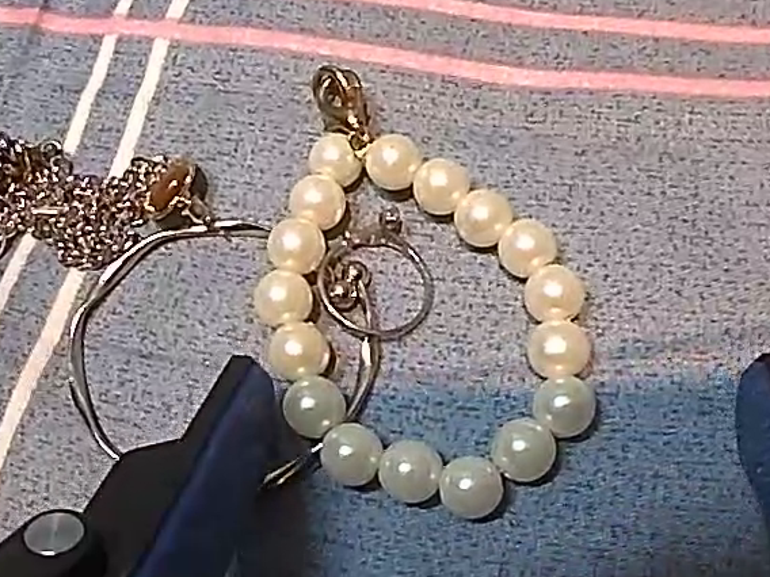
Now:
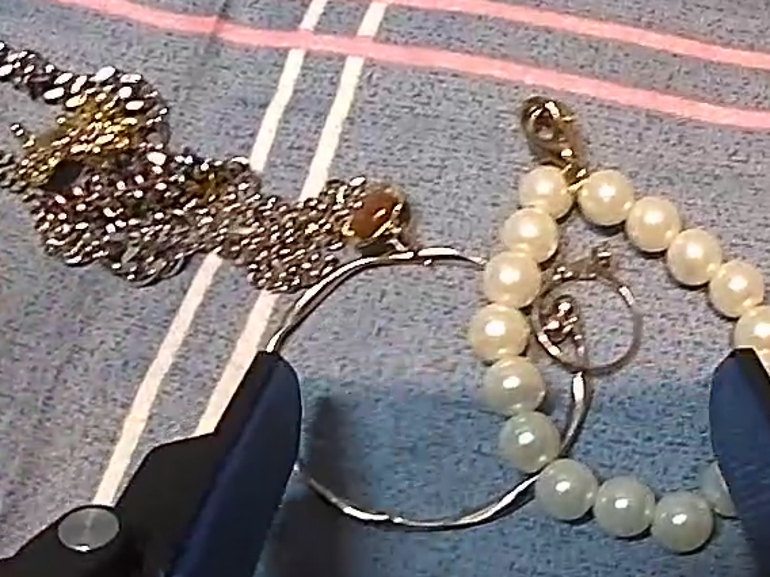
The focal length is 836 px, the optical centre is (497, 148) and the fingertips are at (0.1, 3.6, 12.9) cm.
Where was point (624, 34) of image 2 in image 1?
[422, 2]
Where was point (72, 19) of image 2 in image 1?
out of view
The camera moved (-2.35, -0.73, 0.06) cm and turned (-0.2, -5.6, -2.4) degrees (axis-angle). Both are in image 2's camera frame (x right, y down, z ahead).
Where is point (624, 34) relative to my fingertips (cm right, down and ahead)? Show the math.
In image 1: (422, 2)
Lens distortion: small
With the camera's turn undone = (422, 2) rotated by (0.2, 5.6, 2.4) degrees = (510, -2)
Shift in x = 510 − 624 = -114 px
Pixels from centre = 510 − 497 = 13 px
Depth = (focal length × move right − pixels from centre × move ahead) / shift = (836 × (-2.35) − 13 × 0.06) / (-114) = (-1964.6 − 0.78) / (-114) = -1965.38 / (-114) = 17.2 cm
Right of the camera = (x − centre x) × depth / focal length = (624 − 497) × 17.2 / 836 = 2.6 cm
Down from the camera = (y − centre y) × depth / focal length = (34 − 148) × 17.2 / 836 = -2.3 cm
Offset = (right, down, depth) − fingertips = (2.6, -2.3, 17.2) − (0.1, 3.6, 12.9) = (2.5, -5.9, 4.3) cm
Between the fingers? no
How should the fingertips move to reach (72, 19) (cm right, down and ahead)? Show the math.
In image 1: out of view, so can't triangulate
Estimated depth ≈ 17.3 cm
Right of the camera ≈ -9.8 cm
Down from the camera ≈ -3.0 cm
Offset = (right, down, depth) − fingertips = (-9.8, -3.0, 17.3) − (0.1, 3.6, 12.9) = (-9.9, -6.6, 4.4) cm
Between the fingers? no
